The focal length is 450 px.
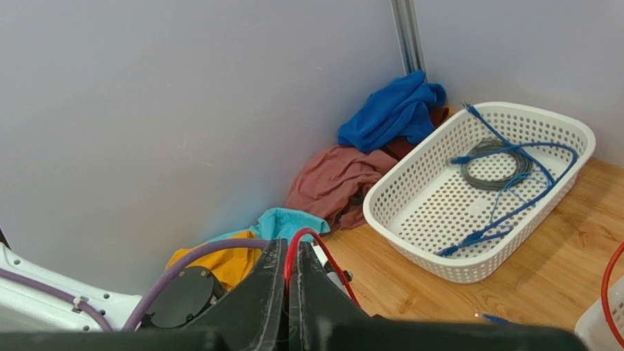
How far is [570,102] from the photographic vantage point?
0.76 meters

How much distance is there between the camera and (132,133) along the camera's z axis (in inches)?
28.94

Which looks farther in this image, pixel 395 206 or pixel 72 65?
pixel 395 206

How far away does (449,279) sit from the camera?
679mm

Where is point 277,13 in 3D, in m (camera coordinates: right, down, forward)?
(-0.062, -0.283, 0.795)

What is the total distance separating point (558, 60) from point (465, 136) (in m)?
0.20

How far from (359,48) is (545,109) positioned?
36.1cm

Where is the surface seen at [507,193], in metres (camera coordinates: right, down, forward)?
(0.331, 0.031, 0.777)

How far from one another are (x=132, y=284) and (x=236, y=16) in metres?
0.53

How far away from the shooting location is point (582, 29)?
2.203 ft

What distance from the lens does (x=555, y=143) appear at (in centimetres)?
76.2

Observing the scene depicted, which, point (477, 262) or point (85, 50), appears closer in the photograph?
point (477, 262)

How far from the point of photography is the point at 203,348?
0.04 metres

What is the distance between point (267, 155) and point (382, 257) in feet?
1.01

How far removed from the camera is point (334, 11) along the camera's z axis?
0.86m

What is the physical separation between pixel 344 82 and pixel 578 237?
50.4cm

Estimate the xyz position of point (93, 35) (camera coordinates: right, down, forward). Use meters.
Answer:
(-0.322, -0.207, 0.648)

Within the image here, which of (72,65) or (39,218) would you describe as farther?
(39,218)

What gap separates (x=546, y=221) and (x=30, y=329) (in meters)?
0.71

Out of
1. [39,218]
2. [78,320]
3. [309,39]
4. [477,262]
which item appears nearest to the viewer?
[78,320]

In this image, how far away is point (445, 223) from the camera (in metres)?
0.77

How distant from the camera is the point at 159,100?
0.74 metres

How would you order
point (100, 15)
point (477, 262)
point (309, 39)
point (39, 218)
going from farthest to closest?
point (309, 39), point (39, 218), point (100, 15), point (477, 262)
